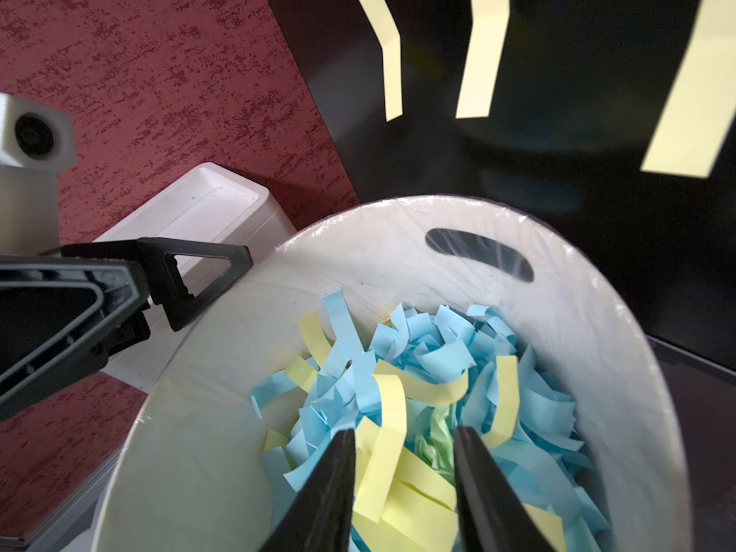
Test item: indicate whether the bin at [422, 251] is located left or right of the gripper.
right
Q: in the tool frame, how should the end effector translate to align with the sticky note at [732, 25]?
4.3 inches to the right, then 4.3 inches up
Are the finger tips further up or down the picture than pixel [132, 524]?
up
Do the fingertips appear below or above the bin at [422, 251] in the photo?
below
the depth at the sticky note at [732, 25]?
around 4.1 inches
